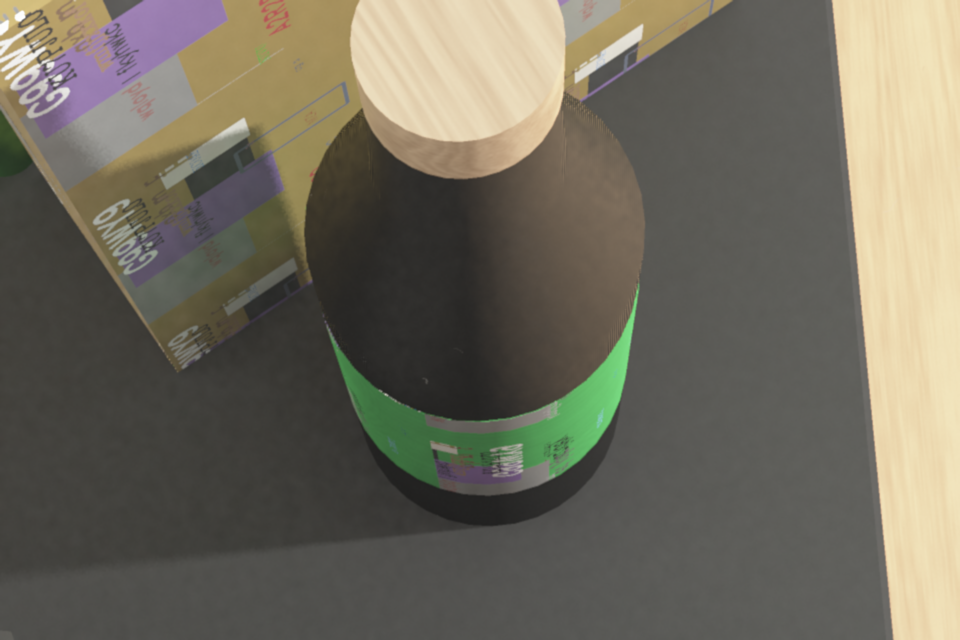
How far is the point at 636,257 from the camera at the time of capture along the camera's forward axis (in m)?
0.43

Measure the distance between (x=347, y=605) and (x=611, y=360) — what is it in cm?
12.5

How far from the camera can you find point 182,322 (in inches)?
21.34

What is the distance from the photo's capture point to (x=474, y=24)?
13.65 inches

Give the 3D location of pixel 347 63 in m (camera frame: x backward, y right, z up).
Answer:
(-0.468, -0.025, 0.048)

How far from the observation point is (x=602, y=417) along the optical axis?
0.51m

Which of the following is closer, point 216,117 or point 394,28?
point 394,28

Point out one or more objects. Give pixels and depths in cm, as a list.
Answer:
- bottle [476, 258]: 39.5 cm

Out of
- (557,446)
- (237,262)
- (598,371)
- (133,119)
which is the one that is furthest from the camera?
(237,262)

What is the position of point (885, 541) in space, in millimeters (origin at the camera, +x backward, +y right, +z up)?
(-1181, 193, -105)

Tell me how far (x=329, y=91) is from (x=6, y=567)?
15.5 centimetres

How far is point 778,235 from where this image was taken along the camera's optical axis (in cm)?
57.8

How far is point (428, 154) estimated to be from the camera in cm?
35.0

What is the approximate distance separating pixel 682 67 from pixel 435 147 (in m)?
0.25

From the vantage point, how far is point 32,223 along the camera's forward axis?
0.58 metres

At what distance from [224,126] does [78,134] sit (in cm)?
4.4

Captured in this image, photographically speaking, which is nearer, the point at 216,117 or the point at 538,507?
the point at 216,117

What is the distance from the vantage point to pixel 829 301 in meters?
0.57
